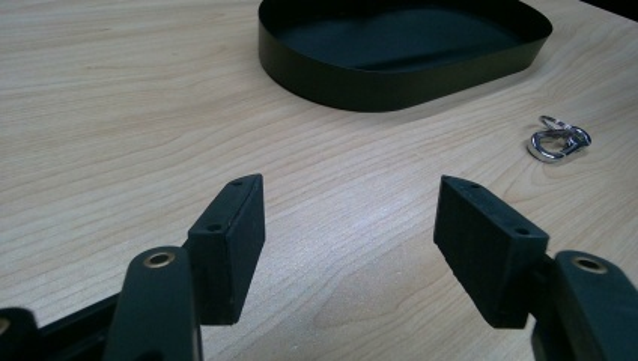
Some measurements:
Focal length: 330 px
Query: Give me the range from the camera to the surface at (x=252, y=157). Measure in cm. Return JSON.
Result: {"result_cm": 18.5}
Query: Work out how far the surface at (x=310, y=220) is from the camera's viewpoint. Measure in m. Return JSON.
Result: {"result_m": 0.161}
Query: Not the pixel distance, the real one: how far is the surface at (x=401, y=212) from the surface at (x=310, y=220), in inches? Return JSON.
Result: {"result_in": 1.9}
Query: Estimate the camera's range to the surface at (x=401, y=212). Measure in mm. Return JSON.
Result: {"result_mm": 171}
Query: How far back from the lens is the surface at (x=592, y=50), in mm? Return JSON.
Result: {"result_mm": 359}
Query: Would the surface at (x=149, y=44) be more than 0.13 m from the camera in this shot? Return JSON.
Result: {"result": true}
